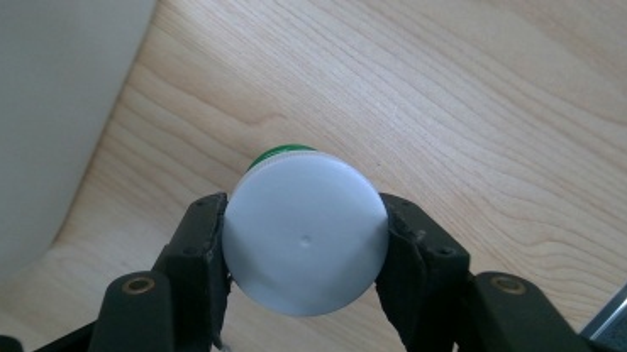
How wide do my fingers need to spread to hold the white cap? around 3.9 centimeters
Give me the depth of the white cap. around 8.6 centimeters
